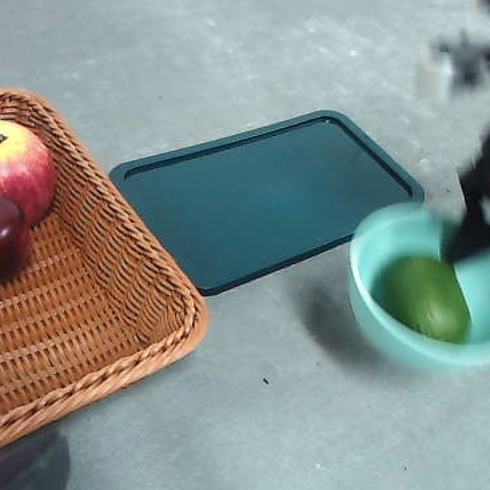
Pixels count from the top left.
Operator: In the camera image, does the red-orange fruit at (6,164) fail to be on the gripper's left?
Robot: No.
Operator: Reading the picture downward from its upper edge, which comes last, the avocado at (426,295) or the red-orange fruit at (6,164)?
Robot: The avocado.
